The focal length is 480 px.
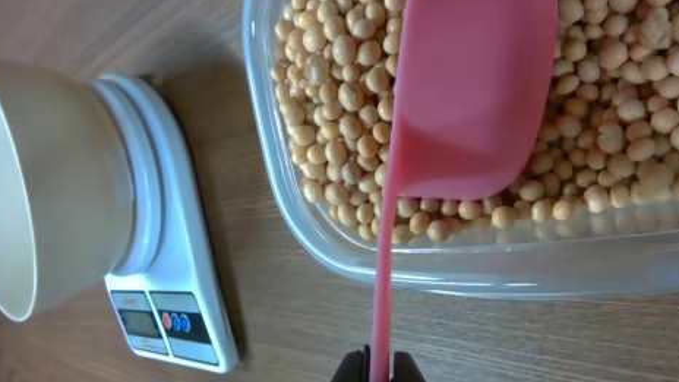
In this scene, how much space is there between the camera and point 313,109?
151 millimetres

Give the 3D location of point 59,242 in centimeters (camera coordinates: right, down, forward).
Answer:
(-15.1, 2.8, 26.9)

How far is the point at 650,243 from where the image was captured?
3.57 inches

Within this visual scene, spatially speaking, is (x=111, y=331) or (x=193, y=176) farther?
(x=111, y=331)

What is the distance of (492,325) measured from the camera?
195 millimetres

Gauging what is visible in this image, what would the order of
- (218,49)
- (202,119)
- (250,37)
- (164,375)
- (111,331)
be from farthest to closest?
1. (111,331)
2. (164,375)
3. (202,119)
4. (218,49)
5. (250,37)

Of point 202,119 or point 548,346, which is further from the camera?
point 202,119

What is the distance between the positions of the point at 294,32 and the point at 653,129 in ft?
0.354

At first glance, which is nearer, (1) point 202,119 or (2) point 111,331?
(1) point 202,119

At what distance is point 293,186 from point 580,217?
0.088 meters

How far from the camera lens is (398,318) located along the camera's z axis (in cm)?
23.0

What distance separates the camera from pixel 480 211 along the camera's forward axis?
0.415ft

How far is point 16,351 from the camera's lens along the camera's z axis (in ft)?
2.564

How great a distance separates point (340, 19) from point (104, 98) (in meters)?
0.228

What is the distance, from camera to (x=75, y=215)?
10.75 inches

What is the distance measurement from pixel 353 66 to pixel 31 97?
0.699ft

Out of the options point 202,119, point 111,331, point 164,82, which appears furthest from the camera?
point 111,331

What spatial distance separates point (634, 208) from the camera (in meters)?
0.110

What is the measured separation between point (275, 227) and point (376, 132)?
15.8 centimetres

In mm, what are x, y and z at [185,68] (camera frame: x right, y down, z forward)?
(-101, -81, 324)

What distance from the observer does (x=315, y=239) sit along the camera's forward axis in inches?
6.05

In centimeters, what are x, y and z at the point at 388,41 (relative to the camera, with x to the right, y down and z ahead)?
(1.4, -4.2, 13.4)

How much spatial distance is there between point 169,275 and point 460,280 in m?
0.267
